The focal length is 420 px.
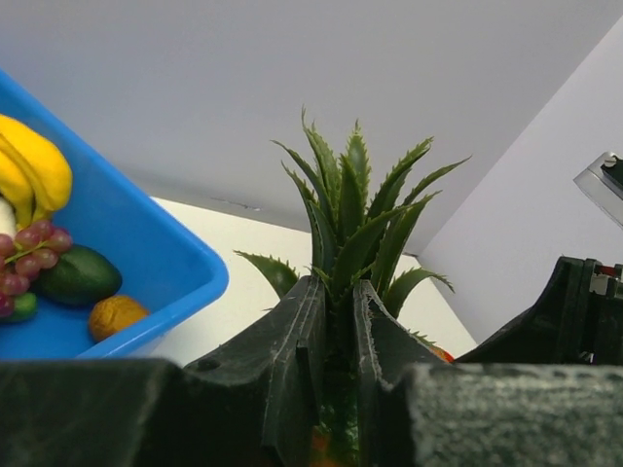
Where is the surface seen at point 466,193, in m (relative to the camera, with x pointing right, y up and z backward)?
(0.368, 0.096, -0.968)

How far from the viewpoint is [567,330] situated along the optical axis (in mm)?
190

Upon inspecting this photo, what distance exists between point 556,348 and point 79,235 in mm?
463

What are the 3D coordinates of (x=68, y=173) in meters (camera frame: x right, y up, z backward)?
(-0.241, 0.060, -0.446)

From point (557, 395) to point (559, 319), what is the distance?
20.0 centimetres

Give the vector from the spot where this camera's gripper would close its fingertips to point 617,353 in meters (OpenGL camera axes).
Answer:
(0.123, -0.034, -0.021)

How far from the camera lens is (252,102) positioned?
0.67 m

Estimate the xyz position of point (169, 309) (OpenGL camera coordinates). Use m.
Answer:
(-0.111, -0.061, -0.347)

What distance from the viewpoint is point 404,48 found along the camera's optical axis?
68.9 cm

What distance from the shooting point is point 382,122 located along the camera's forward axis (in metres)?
0.77

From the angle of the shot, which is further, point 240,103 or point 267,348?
point 240,103

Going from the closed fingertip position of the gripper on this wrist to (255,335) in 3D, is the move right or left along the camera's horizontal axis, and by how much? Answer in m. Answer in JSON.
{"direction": "left", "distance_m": 0.022}

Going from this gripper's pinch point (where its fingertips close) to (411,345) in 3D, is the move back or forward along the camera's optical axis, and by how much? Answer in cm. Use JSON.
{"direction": "back", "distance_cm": 6.6}

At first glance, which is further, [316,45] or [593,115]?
[593,115]

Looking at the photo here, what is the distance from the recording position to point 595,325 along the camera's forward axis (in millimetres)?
188

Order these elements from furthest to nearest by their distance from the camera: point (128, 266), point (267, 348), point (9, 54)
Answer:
1. point (9, 54)
2. point (128, 266)
3. point (267, 348)

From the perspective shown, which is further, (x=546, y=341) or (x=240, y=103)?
(x=240, y=103)

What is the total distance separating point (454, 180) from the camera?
928 mm

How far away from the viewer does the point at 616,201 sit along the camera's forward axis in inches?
7.50

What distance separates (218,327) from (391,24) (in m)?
0.52

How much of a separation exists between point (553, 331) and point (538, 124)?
32.17 inches

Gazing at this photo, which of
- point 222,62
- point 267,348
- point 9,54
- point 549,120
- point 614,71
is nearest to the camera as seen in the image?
point 267,348

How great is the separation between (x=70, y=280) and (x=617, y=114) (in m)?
0.91

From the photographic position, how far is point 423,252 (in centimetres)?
103.7

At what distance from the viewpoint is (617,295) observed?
0.561 feet

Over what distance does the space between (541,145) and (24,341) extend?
915 mm

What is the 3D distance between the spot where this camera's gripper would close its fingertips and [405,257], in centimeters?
87.6
